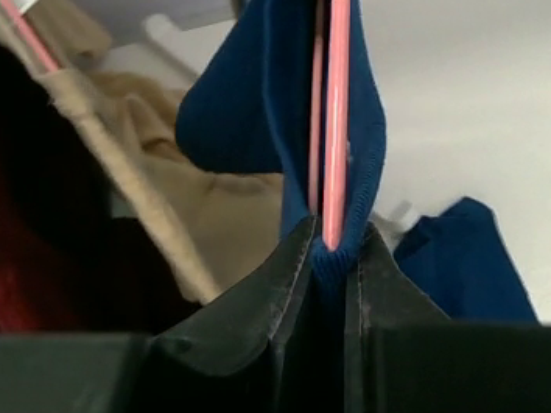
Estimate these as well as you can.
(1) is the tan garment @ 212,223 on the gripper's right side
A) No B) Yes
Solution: A
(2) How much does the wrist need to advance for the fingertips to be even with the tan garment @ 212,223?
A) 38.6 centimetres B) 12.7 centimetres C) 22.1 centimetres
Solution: C
